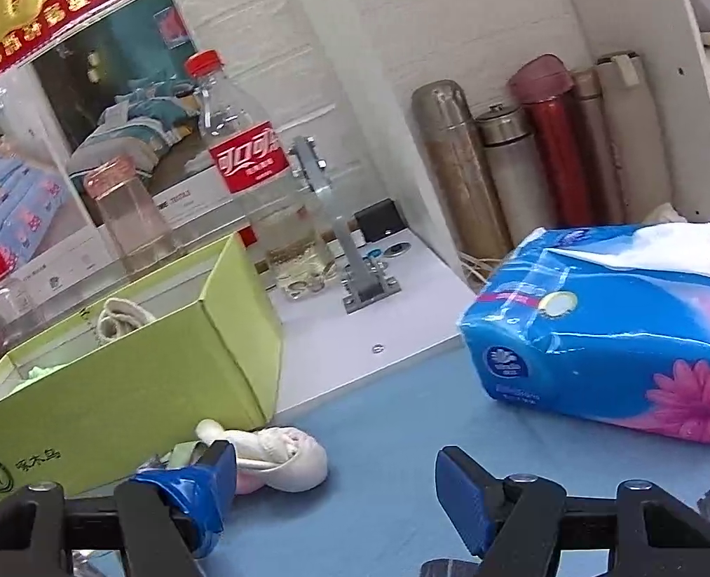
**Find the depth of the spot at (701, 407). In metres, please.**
0.173 m

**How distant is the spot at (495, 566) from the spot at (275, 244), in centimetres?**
42.2 cm

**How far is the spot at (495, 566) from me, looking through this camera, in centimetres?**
6.2 cm

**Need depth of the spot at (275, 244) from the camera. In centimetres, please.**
46.7 cm

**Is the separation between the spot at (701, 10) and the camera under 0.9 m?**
yes

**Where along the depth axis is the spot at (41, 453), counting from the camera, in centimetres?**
30.4 cm

